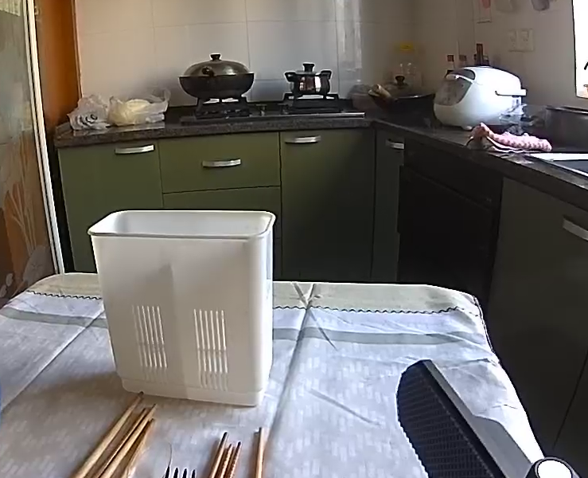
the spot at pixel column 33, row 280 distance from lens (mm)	1450
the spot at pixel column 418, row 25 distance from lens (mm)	2307
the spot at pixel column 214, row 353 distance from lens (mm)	387
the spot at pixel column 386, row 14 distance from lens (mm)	2329
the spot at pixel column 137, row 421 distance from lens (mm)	372
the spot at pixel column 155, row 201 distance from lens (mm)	1862
